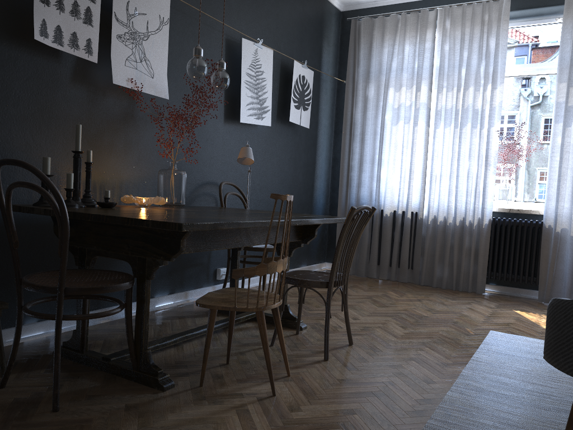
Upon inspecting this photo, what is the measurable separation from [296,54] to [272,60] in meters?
0.62

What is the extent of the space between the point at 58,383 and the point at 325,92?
4344 millimetres

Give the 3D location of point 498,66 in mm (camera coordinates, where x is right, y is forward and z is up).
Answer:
(1985, 4637, 1457)

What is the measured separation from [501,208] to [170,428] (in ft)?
13.2

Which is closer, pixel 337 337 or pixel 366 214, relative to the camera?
pixel 366 214

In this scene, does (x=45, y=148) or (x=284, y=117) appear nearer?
(x=45, y=148)

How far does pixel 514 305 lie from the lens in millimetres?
4321

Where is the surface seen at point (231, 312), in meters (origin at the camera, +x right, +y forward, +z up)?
(-0.26, 2.38, -0.43)

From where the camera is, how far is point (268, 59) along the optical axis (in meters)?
4.26

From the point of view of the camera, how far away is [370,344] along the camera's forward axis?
2921 mm

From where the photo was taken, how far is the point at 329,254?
5.77m

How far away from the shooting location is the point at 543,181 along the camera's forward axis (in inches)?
190

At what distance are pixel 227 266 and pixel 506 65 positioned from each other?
11.4 feet

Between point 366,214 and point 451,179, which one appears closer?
point 366,214

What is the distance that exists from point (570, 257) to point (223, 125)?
3212mm

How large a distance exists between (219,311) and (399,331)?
122 cm

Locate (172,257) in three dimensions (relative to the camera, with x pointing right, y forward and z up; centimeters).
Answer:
(-47, 205, -14)

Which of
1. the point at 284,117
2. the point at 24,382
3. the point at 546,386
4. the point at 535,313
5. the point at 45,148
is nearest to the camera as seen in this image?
the point at 24,382

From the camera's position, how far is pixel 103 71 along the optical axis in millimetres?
2925

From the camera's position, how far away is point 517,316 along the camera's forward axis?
12.8ft

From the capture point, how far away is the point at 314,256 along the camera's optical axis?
18.2 ft

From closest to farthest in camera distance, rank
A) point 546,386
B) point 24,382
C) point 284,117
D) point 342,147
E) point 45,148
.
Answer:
point 24,382 → point 546,386 → point 45,148 → point 284,117 → point 342,147

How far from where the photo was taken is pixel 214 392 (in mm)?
2093
